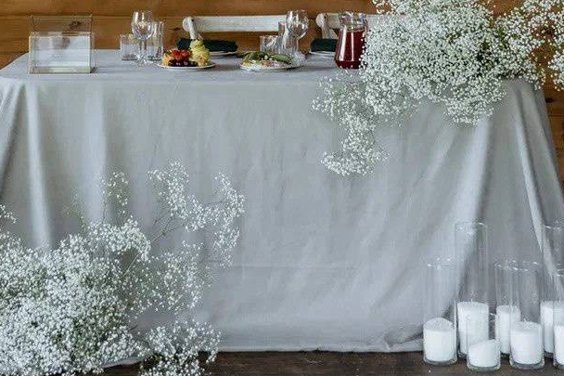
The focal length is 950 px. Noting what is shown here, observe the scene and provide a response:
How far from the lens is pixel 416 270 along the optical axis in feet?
8.54

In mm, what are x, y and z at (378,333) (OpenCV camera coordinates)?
(263, 395, 2607)

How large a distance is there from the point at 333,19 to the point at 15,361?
178 cm

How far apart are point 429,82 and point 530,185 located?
389 mm

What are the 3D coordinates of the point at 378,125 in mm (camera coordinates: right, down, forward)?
(254, -165, 2527)

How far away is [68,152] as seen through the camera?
254 centimetres

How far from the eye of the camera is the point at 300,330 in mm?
2610

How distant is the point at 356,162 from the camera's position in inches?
99.0

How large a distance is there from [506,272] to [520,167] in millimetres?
325

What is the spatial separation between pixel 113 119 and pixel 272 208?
1.59 ft

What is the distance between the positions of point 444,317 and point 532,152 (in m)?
0.50

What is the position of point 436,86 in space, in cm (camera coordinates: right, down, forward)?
(40, -26, 250)

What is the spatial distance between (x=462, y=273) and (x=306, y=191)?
0.46 metres

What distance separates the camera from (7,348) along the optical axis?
7.59 feet

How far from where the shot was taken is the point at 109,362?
2.46 m

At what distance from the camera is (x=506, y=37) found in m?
2.49

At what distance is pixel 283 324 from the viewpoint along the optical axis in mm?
2615

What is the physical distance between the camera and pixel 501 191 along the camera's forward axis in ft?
8.47
